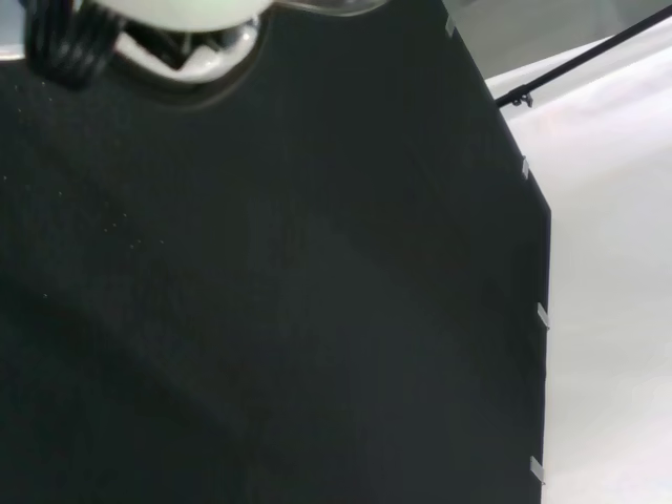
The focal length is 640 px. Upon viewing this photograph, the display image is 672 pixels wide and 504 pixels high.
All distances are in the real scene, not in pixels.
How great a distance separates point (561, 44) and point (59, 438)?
1.633 metres

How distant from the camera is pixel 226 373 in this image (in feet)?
1.423

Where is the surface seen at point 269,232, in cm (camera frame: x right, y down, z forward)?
(-5.5, -1.6, 50.3)

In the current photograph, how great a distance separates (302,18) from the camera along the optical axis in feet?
2.029

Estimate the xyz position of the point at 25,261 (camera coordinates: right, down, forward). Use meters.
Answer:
(-0.162, 0.005, 0.335)

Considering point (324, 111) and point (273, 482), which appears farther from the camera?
point (324, 111)

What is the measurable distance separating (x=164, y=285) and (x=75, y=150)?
9.6cm

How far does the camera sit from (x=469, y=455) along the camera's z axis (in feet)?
2.299

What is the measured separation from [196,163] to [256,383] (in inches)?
6.38

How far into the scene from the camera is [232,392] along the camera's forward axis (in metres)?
0.434

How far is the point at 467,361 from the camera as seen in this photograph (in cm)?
75.1

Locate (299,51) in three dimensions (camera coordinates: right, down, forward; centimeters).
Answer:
(-3.6, -18.8, 60.0)

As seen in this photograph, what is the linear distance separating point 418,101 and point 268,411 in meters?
0.481

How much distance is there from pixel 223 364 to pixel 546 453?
0.612 metres

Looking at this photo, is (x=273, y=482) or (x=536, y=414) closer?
(x=273, y=482)

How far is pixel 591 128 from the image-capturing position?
1259mm

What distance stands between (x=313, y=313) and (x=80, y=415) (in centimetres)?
22.1

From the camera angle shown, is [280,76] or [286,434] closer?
[286,434]

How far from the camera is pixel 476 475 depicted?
702 millimetres

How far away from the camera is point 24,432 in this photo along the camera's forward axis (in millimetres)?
316

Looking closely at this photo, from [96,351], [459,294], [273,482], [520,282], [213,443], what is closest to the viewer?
[96,351]

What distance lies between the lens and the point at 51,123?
367 millimetres

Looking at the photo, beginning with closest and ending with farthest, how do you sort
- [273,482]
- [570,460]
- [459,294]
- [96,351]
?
1. [96,351]
2. [273,482]
3. [459,294]
4. [570,460]
